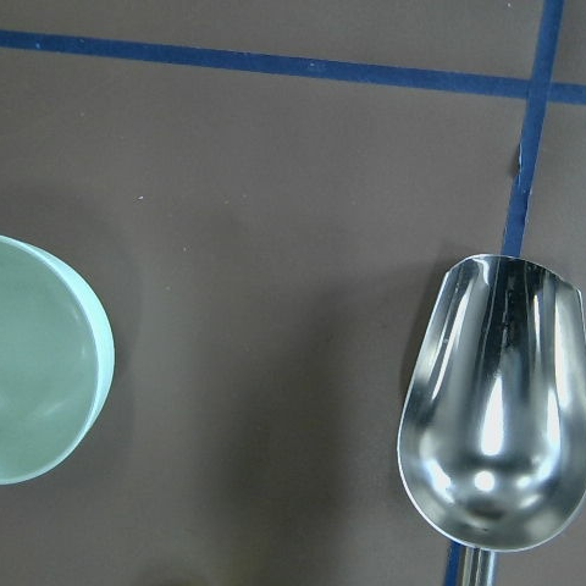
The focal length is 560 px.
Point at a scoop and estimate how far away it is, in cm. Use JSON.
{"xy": [497, 416], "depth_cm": 29.7}
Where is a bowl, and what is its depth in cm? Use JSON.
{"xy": [3, 354], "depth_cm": 34.8}
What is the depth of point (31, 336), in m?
0.346
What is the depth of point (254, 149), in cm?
32.5
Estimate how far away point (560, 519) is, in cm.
29.0
